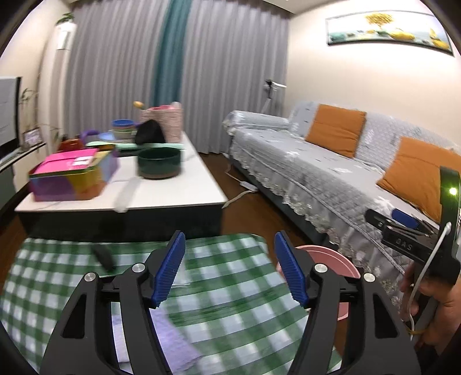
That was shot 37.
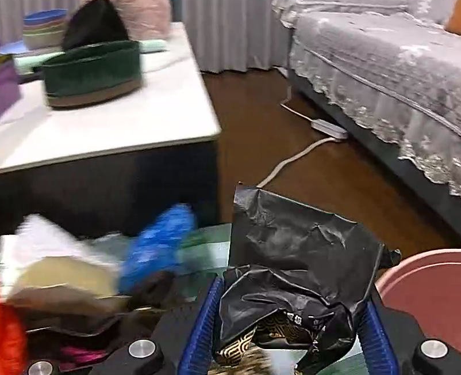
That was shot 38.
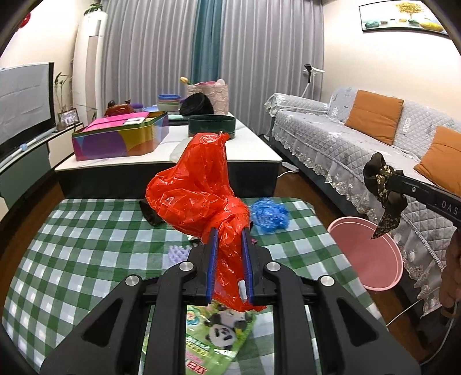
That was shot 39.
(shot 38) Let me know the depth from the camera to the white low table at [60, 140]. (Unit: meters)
Approx. 0.32 metres.

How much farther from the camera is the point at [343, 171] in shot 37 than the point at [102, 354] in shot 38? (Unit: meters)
0.51 metres.

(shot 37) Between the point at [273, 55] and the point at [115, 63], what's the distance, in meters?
Approx. 2.08 metres.

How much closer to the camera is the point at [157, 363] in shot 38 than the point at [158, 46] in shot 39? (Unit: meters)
1.41 metres.

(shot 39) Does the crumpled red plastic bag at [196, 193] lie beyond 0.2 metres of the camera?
No.

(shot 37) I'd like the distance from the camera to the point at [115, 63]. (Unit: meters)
Approx. 1.36 metres.

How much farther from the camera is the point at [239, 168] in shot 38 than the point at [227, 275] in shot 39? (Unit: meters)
1.00 metres.

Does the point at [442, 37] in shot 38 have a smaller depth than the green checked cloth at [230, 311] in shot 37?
No.

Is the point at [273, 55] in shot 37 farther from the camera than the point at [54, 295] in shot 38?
Yes.

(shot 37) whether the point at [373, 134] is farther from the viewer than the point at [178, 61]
No.

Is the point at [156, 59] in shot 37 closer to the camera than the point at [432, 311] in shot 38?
No.

